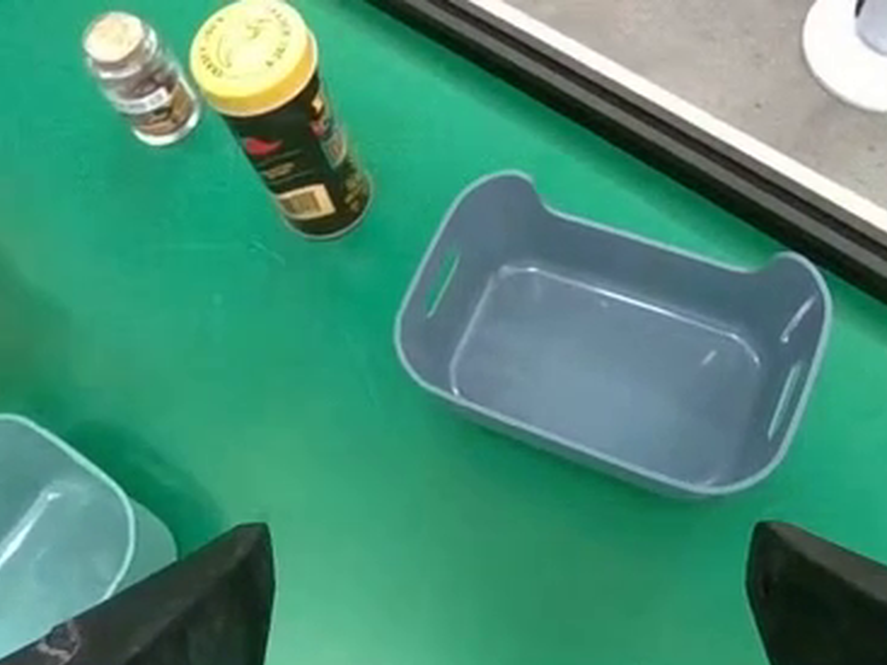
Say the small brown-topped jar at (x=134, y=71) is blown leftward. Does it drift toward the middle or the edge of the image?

The edge

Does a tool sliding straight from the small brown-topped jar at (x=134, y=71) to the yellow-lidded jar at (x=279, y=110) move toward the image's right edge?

Yes

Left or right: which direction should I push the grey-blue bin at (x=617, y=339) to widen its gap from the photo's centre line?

Right

